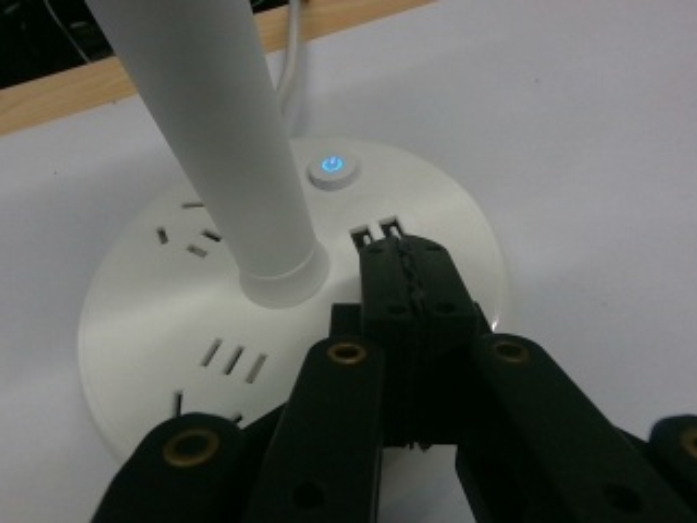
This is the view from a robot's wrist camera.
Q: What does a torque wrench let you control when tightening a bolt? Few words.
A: The tightening torque applied
Q: is the lit blue power button near [329, 168] behind the spot at [423, 94] depth-wise
Reply YES or NO.
A: NO
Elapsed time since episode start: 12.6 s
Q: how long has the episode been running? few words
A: 12.6 s
Q: the stem near [221, 140] or the spot at [66, 186] nearer to camera
A: stem near [221, 140]
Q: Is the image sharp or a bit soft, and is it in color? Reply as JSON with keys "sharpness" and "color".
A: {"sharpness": "a bit soft", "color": true}
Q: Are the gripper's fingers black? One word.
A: Yes
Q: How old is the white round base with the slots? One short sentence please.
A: I can't tell its age from a photo.
